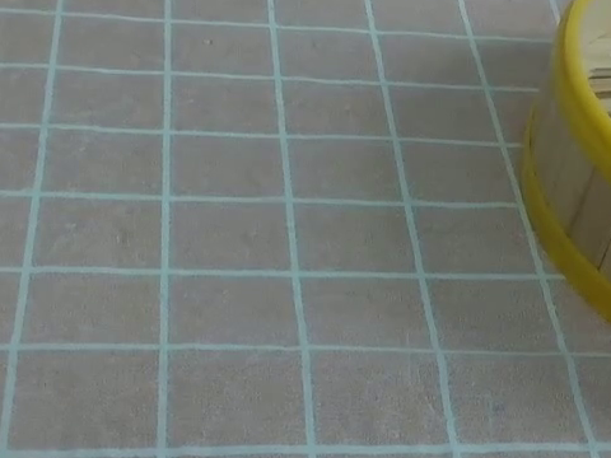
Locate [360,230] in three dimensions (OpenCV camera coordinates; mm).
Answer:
(21, 1, 437)

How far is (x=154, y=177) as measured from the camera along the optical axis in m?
0.445

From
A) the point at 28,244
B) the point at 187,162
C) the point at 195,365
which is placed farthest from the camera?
the point at 187,162

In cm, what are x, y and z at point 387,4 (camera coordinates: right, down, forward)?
(3.9, -10.7, 54.8)

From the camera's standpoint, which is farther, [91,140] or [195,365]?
[91,140]

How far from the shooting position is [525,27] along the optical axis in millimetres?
547

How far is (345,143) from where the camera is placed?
47.3 centimetres

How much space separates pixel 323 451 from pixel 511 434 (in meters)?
0.063

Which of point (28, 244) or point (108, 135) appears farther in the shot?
point (108, 135)

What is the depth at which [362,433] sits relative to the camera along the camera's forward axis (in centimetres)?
37.2

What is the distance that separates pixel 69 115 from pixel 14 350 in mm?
122

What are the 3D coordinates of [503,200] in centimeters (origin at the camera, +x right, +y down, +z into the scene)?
(8.0, -1.2, 45.9)

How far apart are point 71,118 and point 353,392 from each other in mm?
169

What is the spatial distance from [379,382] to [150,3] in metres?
0.230

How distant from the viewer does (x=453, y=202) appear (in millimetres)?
455

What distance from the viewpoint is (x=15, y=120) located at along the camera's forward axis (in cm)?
46.0

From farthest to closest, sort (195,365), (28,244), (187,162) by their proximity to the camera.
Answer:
(187,162), (28,244), (195,365)

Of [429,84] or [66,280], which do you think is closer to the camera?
[66,280]

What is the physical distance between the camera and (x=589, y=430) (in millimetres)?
382

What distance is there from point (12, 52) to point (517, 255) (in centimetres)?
22.7

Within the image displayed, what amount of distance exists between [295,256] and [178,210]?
0.048 meters

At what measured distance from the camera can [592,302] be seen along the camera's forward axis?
1.376 feet

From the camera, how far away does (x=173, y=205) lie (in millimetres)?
436
